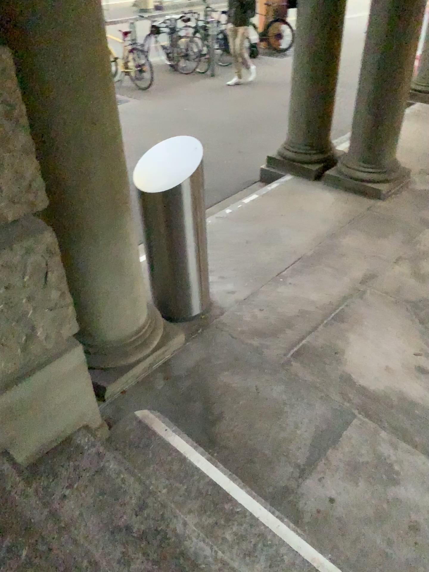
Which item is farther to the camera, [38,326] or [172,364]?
[172,364]

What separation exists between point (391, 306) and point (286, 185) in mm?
1888

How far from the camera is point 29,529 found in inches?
57.5

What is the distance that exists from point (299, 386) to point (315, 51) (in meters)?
3.05

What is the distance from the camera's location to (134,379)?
254 centimetres

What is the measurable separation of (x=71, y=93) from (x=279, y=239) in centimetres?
227

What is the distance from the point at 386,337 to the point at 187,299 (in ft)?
3.94

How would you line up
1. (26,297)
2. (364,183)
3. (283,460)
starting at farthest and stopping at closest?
(364,183) → (283,460) → (26,297)

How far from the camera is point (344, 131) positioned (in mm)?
4203

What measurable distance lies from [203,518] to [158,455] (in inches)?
13.4

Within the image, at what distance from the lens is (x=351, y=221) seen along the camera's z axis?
393 centimetres

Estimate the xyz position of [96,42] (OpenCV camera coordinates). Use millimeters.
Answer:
(-434, -878, 1750)

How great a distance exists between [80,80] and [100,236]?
67 cm

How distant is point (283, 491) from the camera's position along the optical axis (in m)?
2.04

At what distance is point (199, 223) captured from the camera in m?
2.66

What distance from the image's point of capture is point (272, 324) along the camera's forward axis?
9.56 feet

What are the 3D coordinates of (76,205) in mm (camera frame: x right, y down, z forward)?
(-585, -316, 2014)

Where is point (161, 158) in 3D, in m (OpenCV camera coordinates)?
(-0.28, -0.65, 2.54)

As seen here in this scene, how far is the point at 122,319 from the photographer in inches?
96.1

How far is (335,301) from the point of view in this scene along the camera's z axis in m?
3.08

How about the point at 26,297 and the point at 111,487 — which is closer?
the point at 26,297

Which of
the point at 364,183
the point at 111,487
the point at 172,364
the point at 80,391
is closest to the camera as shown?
the point at 111,487
